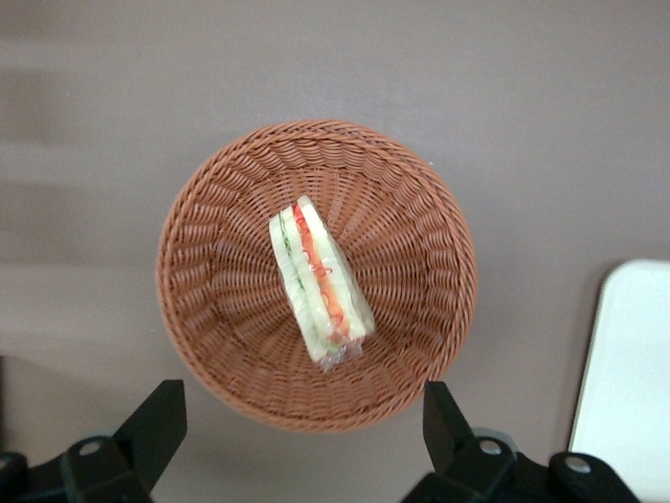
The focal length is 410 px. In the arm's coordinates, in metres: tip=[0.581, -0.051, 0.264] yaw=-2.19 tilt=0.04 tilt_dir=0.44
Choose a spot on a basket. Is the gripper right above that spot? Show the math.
Basket: at (396, 222)
Where the gripper would land: (328, 295)
Error right in the picture ~ 0.062 m
Error up in the picture ~ 0.051 m
Picture right, in the arm's axes = (cos(yaw), sin(yaw)) = (cos(-2.19), sin(-2.19)) = (-0.580, -0.814)
Picture up, in the arm's axes = (-sin(yaw), cos(yaw)) = (0.814, -0.580)
Move = error right * picture right + error up * picture up = 0.062 * (-0.580, -0.814) + 0.051 * (0.814, -0.580) = (0.006, -0.080) m
New position = tip + move = (0.581, -0.051) + (0.006, -0.080) = (0.587, -0.131) m
Distance to move = sqrt(0.006**2 + (-0.080)**2) = 0.080 m
Lined up (within 0.02 m)? 0.080 >= 0.02, so no
